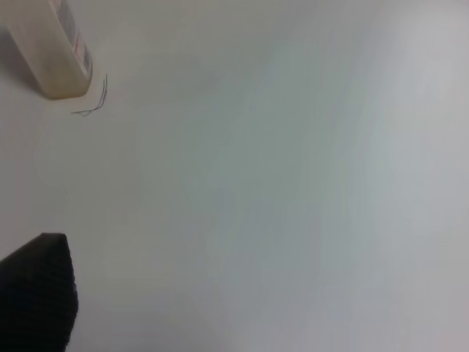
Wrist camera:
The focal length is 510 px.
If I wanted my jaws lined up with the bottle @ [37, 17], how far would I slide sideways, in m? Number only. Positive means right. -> -0.185
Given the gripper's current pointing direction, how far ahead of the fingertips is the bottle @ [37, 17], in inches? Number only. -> 12.3
